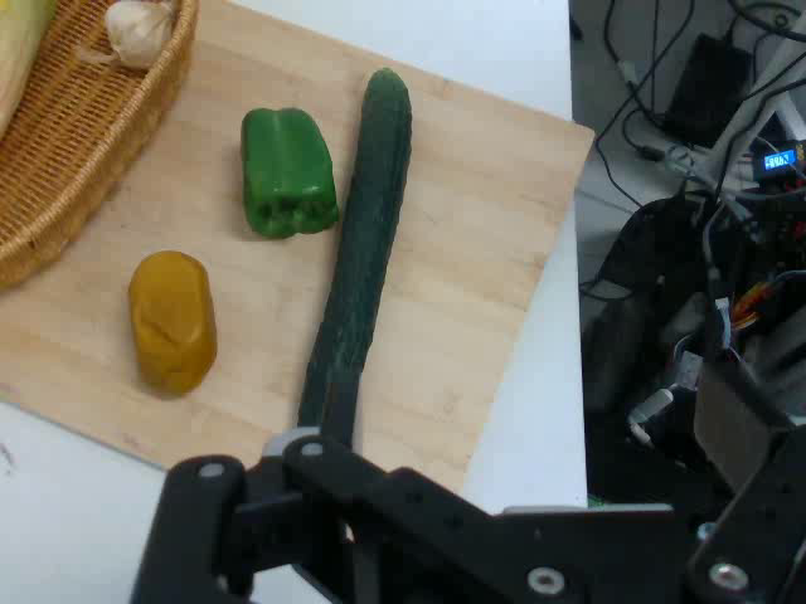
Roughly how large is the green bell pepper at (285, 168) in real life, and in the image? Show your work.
Actual size ≈ 8.5 cm
Endpoints: (277, 110), (294, 232)
Size in the image = √((294 - 277)² + (232 - 110)²) = 123 px
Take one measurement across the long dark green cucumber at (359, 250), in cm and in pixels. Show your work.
Actual size ≈ 3.4 cm
Endpoints: (339, 246), (388, 256)
Size in the image = √((388 - 339)² + (256 - 246)²) = 50 px
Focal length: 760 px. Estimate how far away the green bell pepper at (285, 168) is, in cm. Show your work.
Distance from the camera = focal length × actual size / size in the image = 760 × 8.5 / 123 = 52.5 cm
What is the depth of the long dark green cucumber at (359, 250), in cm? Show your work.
Distance from the camera = focal length × actual size / size in the image = 760 × 3.4 / 50 = 51.7 cm
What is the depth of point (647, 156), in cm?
128.7
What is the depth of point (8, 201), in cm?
55.0
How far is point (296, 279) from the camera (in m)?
0.54
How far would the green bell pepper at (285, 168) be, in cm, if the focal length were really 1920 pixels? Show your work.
Distance from the camera = focal length × actual size / size in the image = 1920 × 8.5 / 123 = 132.7 cm
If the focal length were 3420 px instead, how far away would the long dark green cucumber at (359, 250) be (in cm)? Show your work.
Distance from the camera = focal length × actual size / size in the image = 3420 × 3.4 / 50 = 232.6 cm
